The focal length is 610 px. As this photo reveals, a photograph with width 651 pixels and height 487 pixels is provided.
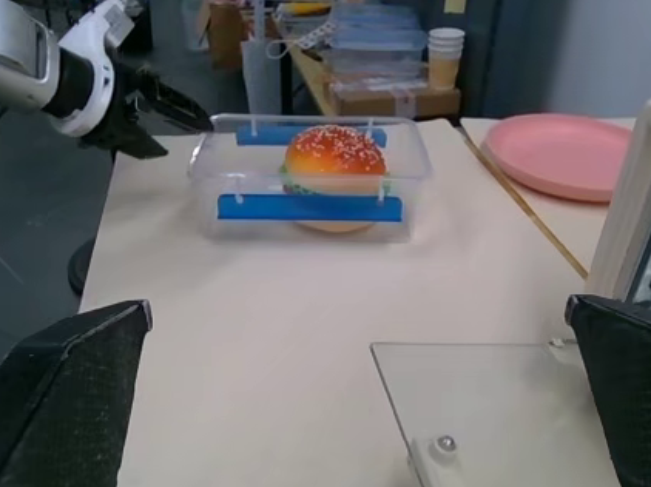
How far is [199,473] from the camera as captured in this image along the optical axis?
0.323m

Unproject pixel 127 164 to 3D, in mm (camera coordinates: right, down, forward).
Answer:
(-196, -79, 611)

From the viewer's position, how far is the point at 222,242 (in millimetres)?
510

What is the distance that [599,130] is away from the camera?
687 millimetres

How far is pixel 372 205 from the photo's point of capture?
48.6 cm

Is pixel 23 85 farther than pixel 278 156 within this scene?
No

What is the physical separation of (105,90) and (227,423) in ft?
0.873

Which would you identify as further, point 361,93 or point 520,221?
point 361,93

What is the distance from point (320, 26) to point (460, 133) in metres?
0.751

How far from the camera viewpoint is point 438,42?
3.450 ft

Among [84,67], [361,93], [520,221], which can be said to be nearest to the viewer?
[84,67]

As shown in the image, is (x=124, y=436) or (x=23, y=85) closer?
(x=124, y=436)

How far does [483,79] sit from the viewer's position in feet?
3.410

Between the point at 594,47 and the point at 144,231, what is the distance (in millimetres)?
841

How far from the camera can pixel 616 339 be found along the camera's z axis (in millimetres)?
86

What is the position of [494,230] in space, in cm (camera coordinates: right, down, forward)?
(15.0, -1.1, 53.9)

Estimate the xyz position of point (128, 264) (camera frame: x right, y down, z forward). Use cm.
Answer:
(-15.3, 1.6, 47.7)

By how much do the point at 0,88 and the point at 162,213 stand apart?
6.97 inches

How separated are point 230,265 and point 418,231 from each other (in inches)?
6.56

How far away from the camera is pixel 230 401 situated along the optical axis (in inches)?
14.39

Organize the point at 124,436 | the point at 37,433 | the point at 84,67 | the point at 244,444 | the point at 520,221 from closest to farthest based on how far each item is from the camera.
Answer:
the point at 37,433 < the point at 124,436 < the point at 244,444 < the point at 84,67 < the point at 520,221

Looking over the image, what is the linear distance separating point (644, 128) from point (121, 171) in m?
0.462

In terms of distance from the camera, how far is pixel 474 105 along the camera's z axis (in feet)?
3.532
